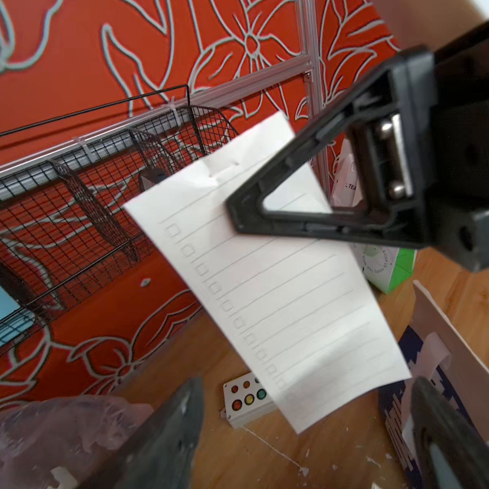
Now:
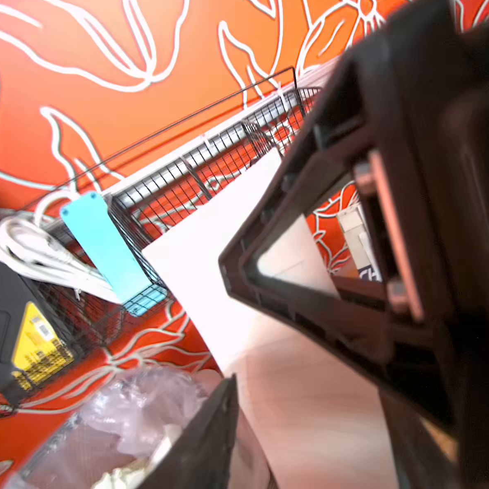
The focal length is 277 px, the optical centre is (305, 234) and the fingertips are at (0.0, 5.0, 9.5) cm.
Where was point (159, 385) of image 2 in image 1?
[45, 421]
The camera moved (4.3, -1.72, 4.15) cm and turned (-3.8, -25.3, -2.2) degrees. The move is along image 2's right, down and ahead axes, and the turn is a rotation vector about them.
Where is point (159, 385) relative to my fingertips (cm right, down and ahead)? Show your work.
Match in image 1: (45, 421)
Lens distortion: small
With the camera's turn undone = (45, 421) rotated by (3.8, 25.3, 2.2) degrees = (216, 351)
Parallax in x = 216 - 159 = 57 px
Pixels from centre = 216 - 305 = -89 px
Depth = (focal length × move right - pixels from centre × move ahead) / parallax = (277 × 4.3 - (-89) × 4.15) / 57 = (1191.1 - (-369.35)) / 57 = 1560.45 / 57 = 27.4 cm
Right of the camera ≈ -14.5 cm
Down from the camera ≈ 14.0 cm
From the fingertips = (right, down, depth) - fingertips = (-14.5, 14.0, 27.4) - (0.0, 5.0, 9.5) = (-14.5, 9.0, 17.9) cm
Would the fingertips close on that exact spot? no
